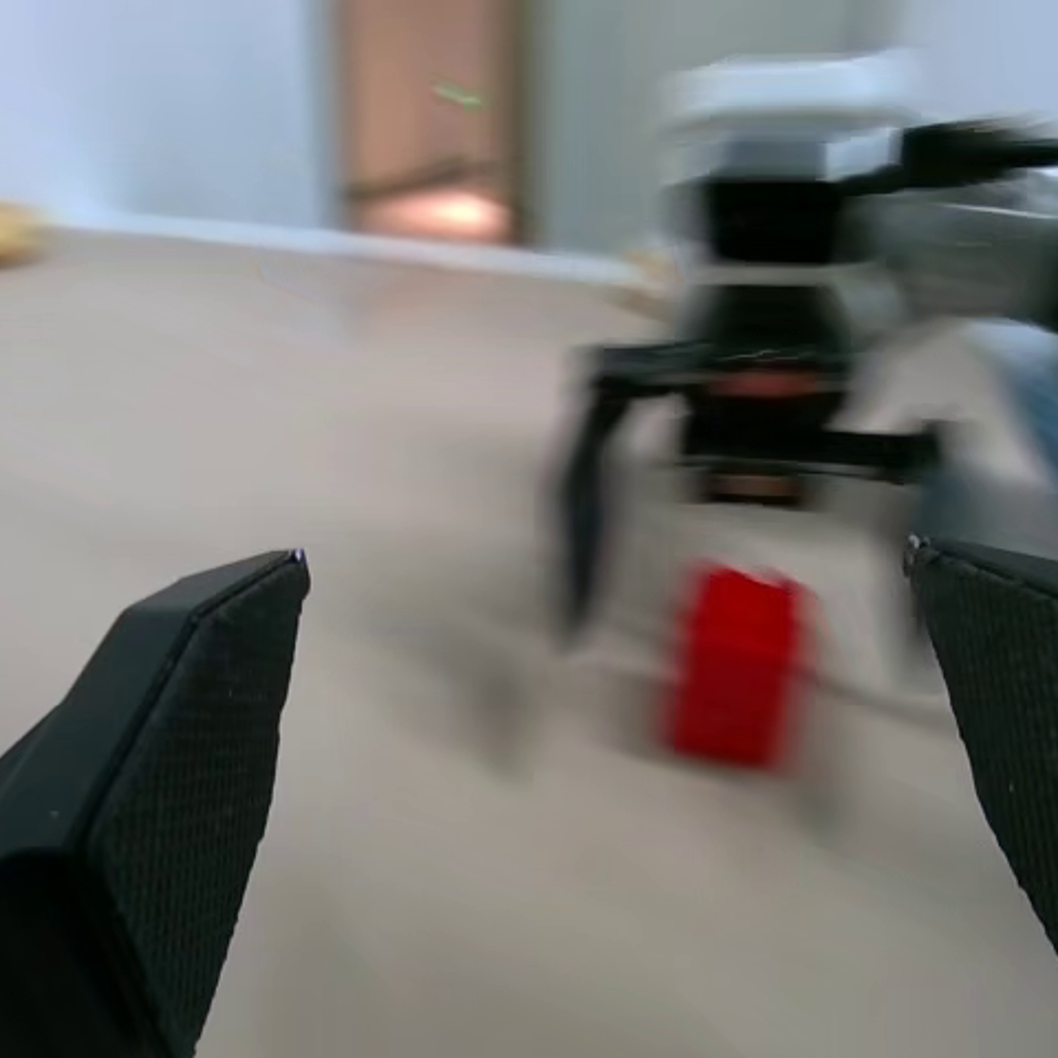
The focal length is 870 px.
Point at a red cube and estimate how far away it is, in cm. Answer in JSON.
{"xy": [737, 664], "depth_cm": 20.6}
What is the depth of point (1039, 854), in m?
0.077
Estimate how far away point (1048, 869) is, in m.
0.076
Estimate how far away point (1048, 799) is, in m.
0.075
